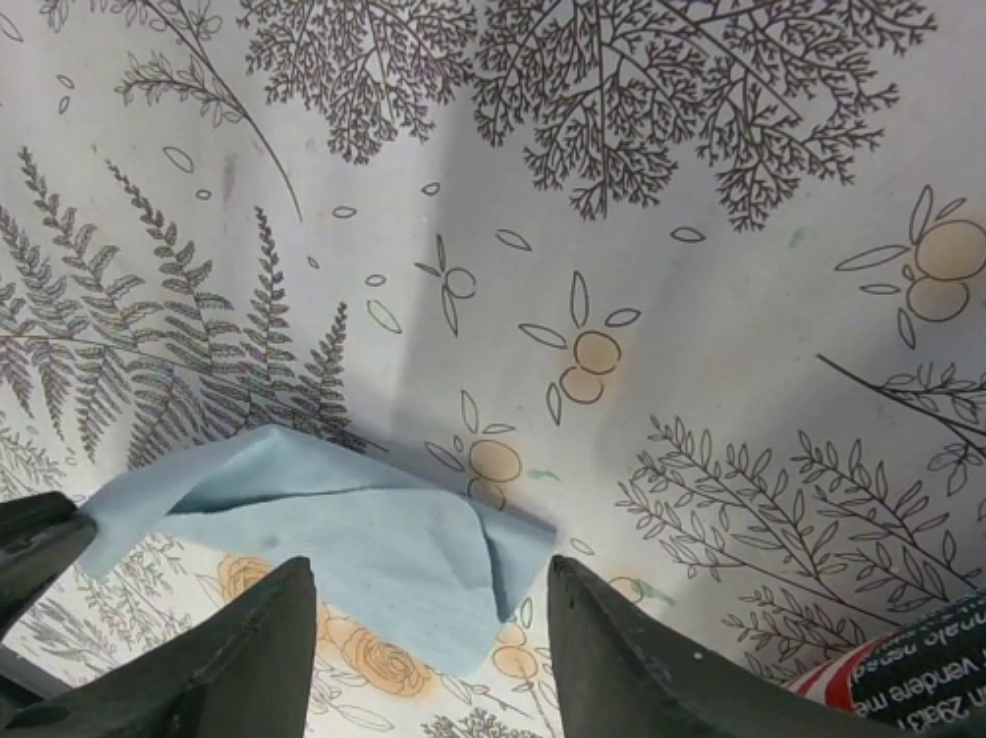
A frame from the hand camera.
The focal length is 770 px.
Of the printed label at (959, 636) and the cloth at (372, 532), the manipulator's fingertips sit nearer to the cloth.
